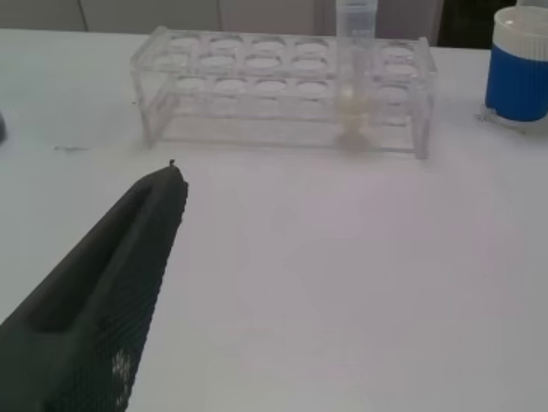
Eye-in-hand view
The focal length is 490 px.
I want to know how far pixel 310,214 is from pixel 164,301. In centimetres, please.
Somewhere around 11.8 cm.
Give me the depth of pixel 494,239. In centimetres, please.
Estimated at 32.3 cm.
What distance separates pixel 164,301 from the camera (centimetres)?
Depth: 30.0 cm.
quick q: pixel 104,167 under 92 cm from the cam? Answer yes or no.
Yes
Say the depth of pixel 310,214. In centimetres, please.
The depth is 35.3 cm.
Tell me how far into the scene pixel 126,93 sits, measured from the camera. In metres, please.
About 0.508 m from the camera.
